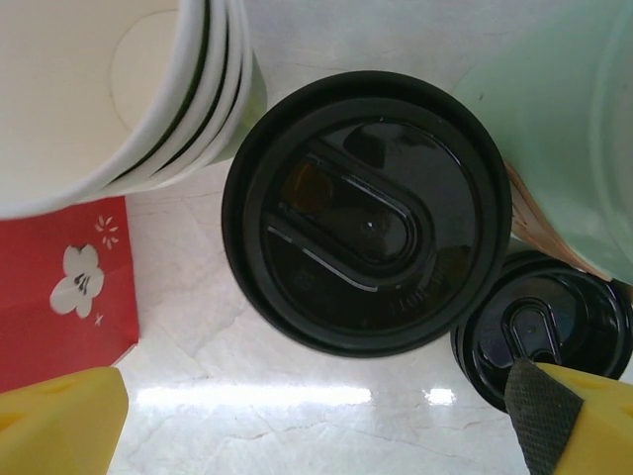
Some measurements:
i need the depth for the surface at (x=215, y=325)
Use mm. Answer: 246 mm
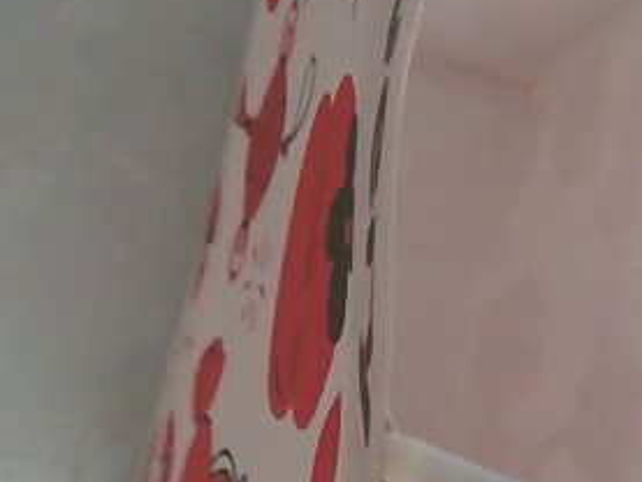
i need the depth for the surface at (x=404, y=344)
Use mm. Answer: 351 mm
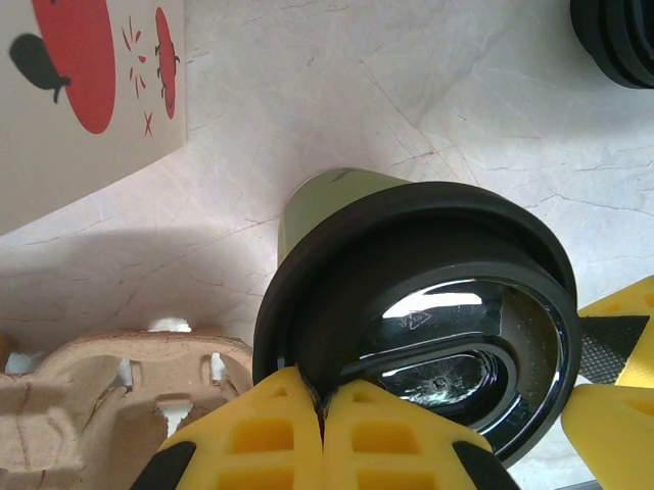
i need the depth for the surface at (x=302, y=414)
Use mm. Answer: 71 mm
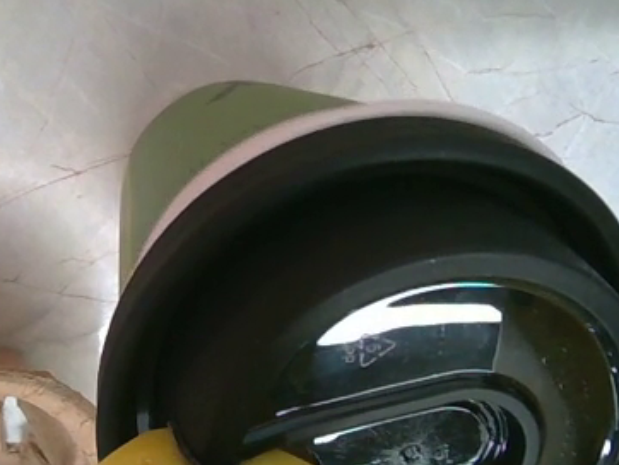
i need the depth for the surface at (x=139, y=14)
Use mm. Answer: 181 mm
